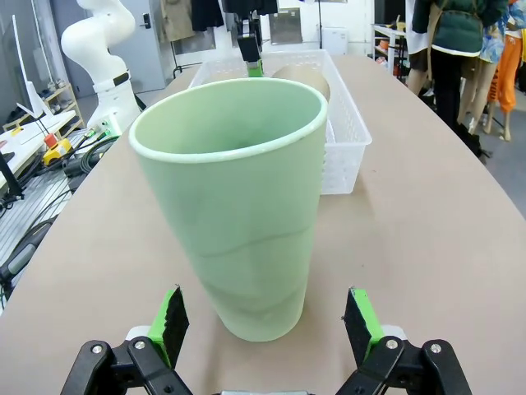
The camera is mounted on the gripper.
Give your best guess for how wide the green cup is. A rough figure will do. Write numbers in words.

Seven centimetres.

